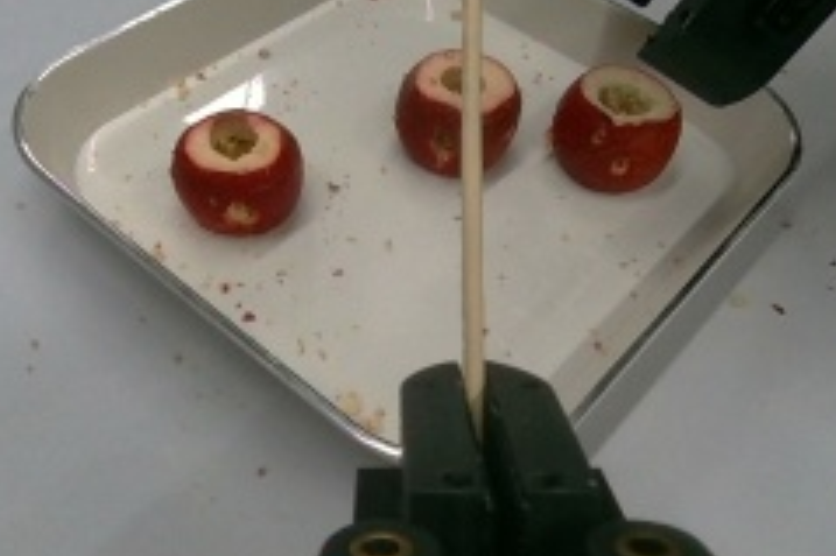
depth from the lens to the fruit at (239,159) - 16.8 centimeters.
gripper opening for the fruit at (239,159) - 2.8 centimeters.
